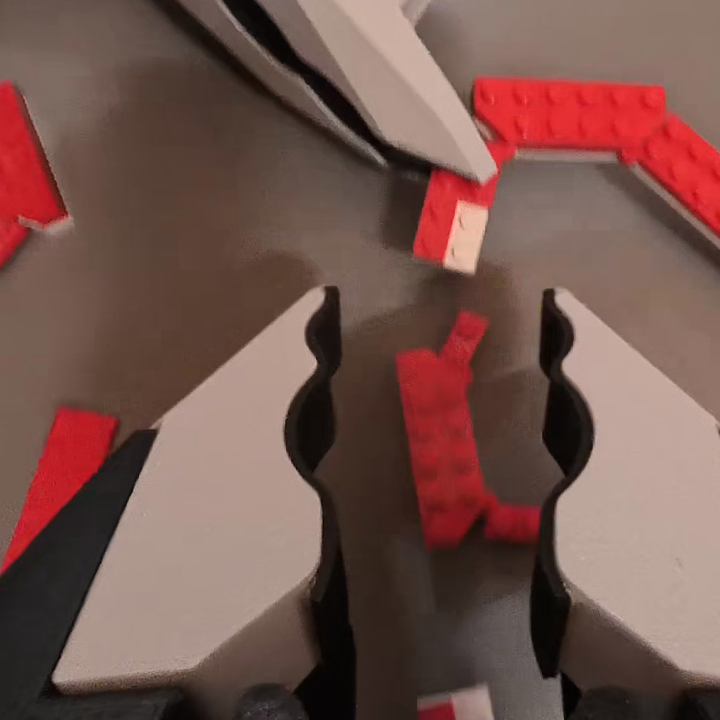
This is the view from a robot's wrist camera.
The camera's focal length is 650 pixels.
1. What's the range from the camera to pixel (365, 613)?
(A) 488 mm (B) 159 mm (C) 279 mm (D) 91 mm
(B)
2. What's the range from the camera to pixel (250, 5)?
(A) 164 mm (B) 45 mm (C) 86 mm
(A)
3. What's the range from the camera to pixel (641, 396)?
(A) 53 mm (B) 96 mm
(B)
